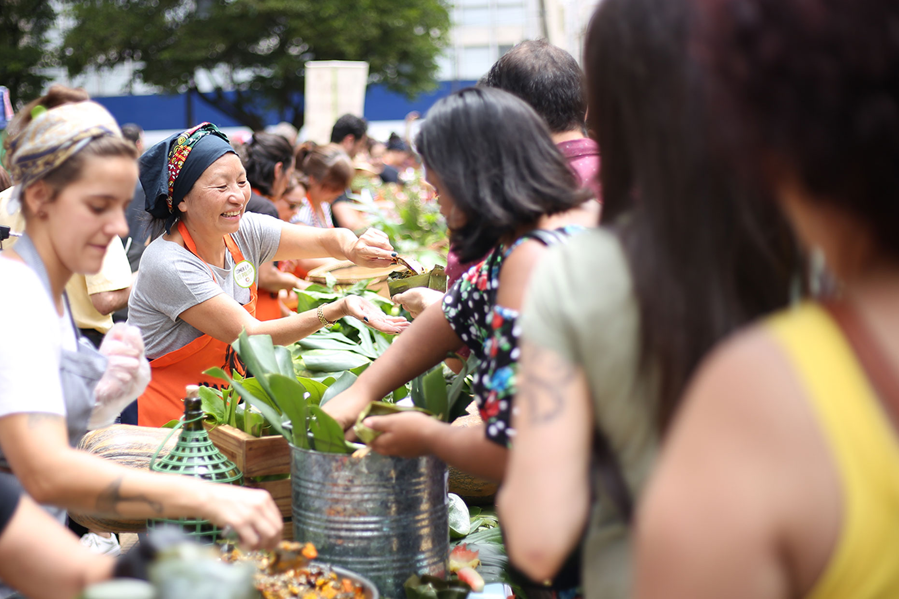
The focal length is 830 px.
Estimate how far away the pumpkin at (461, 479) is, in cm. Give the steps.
Endpoints: (467, 406), (491, 503)
Actual size: about 31.9 cm
Apparent size = sqrt((491 - 467)^2 + (503 - 406)^2) = 100 px
Depth = focal length * actual size / apparent size = 830 * 31.9 / 100 = 264.8 cm
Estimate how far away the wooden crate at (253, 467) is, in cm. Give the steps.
Endpoints: (211, 423), (285, 521)
Actual size: about 31.7 cm
Apparent size = sqrt((285 - 211)^2 + (521 - 423)^2) = 123 px
Depth = focal length * actual size / apparent size = 830 * 31.7 / 123 = 213.9 cm
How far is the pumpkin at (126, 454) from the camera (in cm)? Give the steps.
Endpoints: (80, 442), (176, 442)
Actual size: about 26.5 cm
Apparent size = 176 - 80 = 96 px
Depth = focal length * actual size / apparent size = 830 * 26.5 / 96 = 229.1 cm
